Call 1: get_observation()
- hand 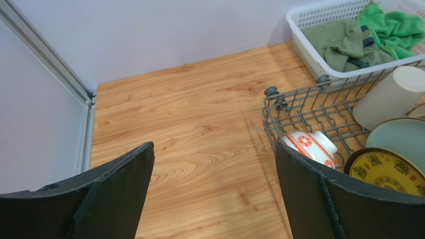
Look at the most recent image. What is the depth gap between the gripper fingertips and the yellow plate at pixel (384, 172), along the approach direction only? In the gripper's forward direction, the gap from the tips to the yellow plate at pixel (384, 172) measures 85 mm.
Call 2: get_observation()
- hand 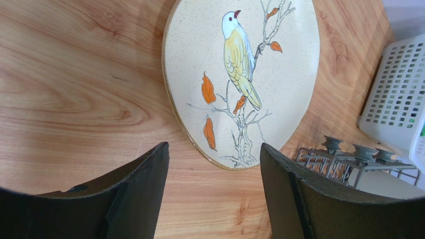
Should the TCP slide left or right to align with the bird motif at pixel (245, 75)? Measured against the claw, the bird motif at pixel (245, 75) lies right.
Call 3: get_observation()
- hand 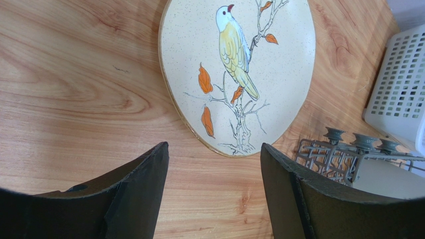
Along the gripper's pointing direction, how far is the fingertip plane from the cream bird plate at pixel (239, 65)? The approach-axis offset between the TCP and the cream bird plate at pixel (239, 65) is 109 mm.
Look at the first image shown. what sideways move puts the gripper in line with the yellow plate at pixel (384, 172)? With respect to the gripper tips, the lateral displacement of the yellow plate at pixel (384, 172) is 281 mm right.
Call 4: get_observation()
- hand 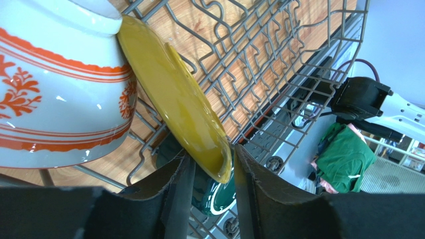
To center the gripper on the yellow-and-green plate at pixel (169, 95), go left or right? With respect to the fingers, the yellow-and-green plate at pixel (169, 95) is located on the left.
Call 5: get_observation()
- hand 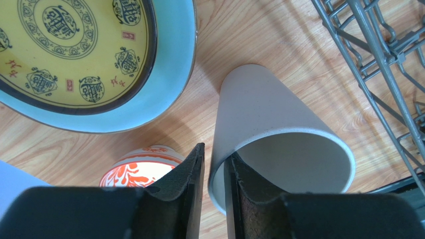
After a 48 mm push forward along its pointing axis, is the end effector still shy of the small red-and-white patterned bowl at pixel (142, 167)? no
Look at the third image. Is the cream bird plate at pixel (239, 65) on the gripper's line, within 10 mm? no
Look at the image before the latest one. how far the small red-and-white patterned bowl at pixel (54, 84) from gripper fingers The Euclidean distance from the gripper fingertips to the small red-and-white patterned bowl at pixel (54, 84) is 97 mm.
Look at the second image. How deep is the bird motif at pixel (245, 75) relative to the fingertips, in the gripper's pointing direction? Along the gripper's pointing direction, the bird motif at pixel (245, 75) lies ahead of the fingertips by 94 mm.
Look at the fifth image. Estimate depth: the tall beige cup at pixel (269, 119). Along the camera's viewing axis, the tall beige cup at pixel (269, 119) is 125 mm out.
